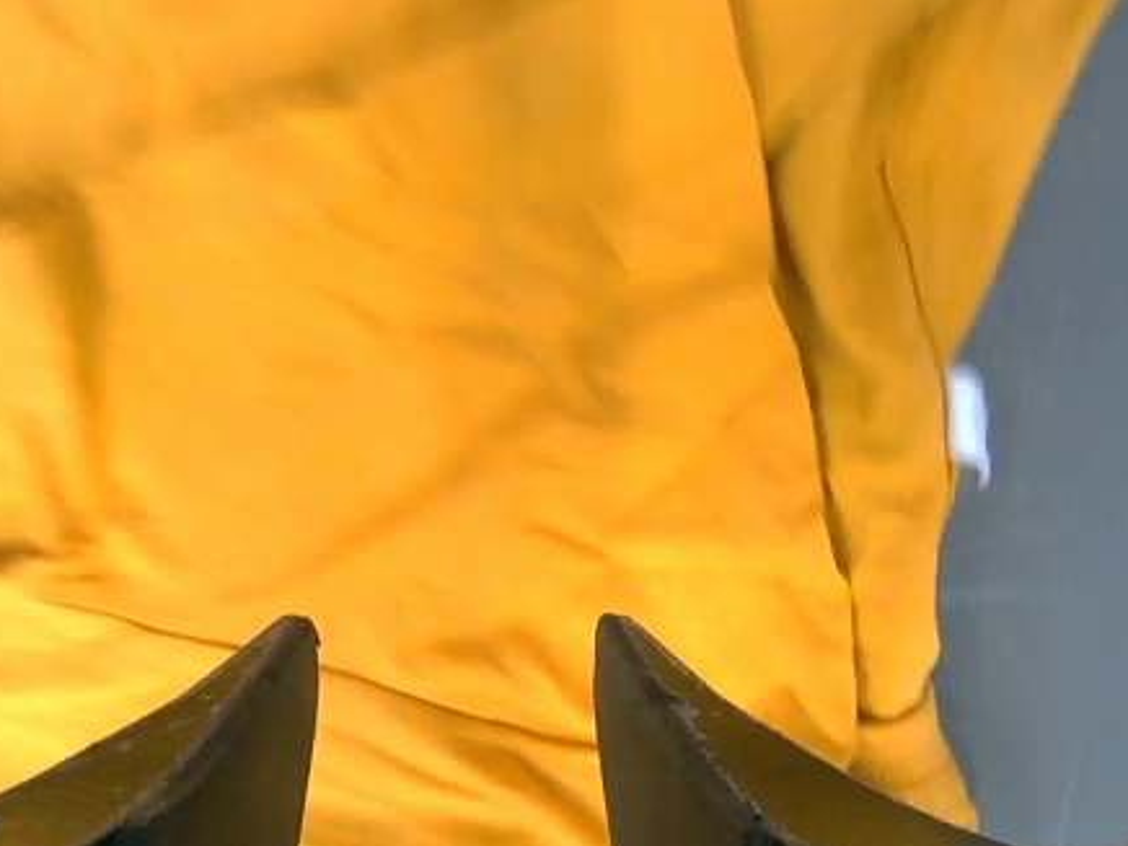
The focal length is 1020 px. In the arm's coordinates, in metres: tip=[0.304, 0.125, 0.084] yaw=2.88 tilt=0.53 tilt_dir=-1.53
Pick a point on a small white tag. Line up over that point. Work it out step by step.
Small white tag: at (971, 415)
Spot straight below the gripper: (509, 487)
Offset right in the picture ≈ 0.080 m
Offset up in the picture ≈ 0.026 m
Picture right, in the arm's axes = (cos(yaw), sin(yaw)) = (cos(2.88), sin(2.88)) = (-0.966, 0.259)
Picture up, in the arm's axes = (-sin(yaw), cos(yaw)) = (-0.259, -0.966)
Move = offset right * picture right + offset up * picture up = 0.080 * (-0.966, 0.259) + 0.026 * (-0.259, -0.966) = (-0.084, -0.004) m
New position = tip + move = (0.304, 0.125) + (-0.084, -0.004) = (0.220, 0.121) m
Length of the move = sqrt((-0.084)^2 + (-0.004)^2) = 0.084 m
Already lined up (within 0.02 m)? 0.084 >= 0.02, so no
